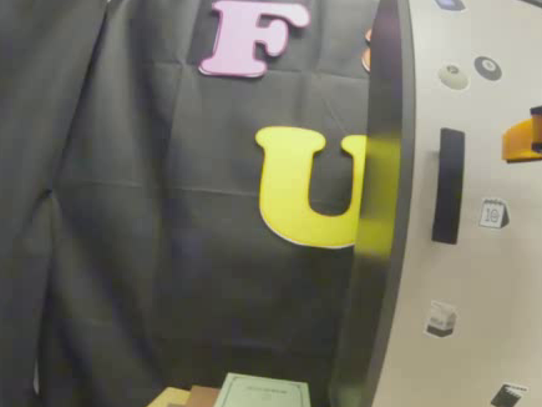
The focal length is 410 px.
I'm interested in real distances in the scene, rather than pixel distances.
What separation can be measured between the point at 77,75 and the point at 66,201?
44.8cm

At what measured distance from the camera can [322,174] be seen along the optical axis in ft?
3.325

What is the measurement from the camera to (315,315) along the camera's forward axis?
0.931 meters

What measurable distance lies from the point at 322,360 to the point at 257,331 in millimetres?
185

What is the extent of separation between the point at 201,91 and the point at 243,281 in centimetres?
61.7

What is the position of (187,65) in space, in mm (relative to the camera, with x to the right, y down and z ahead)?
(-234, -478, 1115)

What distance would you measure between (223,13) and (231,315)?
1.067 meters

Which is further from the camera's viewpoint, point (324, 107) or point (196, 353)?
point (324, 107)

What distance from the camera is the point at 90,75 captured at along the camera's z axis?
1.084 metres

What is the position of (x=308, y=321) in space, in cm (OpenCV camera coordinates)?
(9.6, 32.3, 93.1)

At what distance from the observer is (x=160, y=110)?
3.548 ft

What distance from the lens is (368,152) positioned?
78.6 centimetres

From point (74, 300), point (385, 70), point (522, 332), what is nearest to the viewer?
point (522, 332)

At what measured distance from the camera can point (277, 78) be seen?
1.107 m

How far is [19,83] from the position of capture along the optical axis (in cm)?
83.0

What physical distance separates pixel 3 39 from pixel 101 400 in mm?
1123

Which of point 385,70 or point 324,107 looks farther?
point 324,107

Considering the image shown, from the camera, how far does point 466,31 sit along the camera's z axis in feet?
1.602

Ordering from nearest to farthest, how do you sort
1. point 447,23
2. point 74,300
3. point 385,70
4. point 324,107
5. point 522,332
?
point 522,332 → point 447,23 → point 385,70 → point 74,300 → point 324,107

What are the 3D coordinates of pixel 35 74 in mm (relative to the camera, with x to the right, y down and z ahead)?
(-603, -426, 883)

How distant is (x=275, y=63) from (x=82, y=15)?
0.629 m

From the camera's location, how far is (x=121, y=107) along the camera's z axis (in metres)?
1.059
